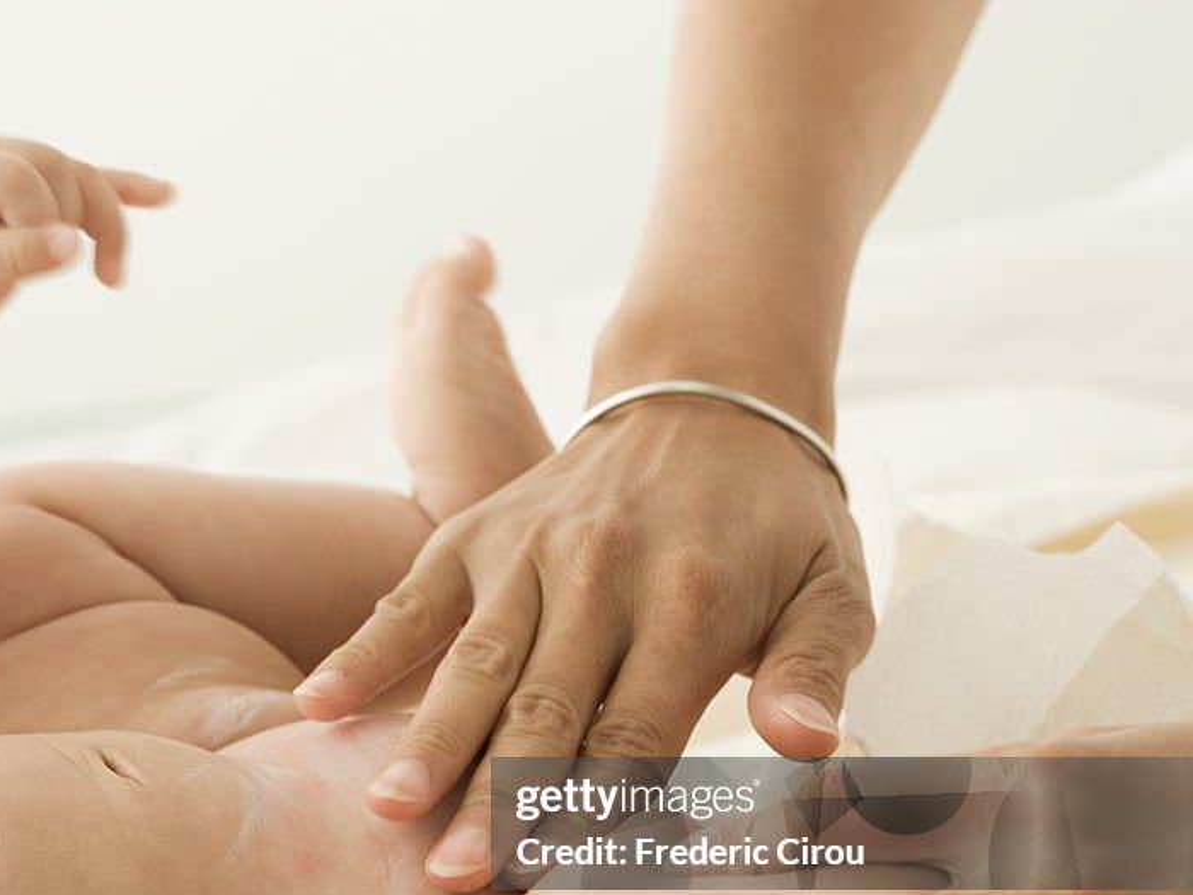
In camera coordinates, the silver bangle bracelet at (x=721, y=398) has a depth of 69.5 cm.
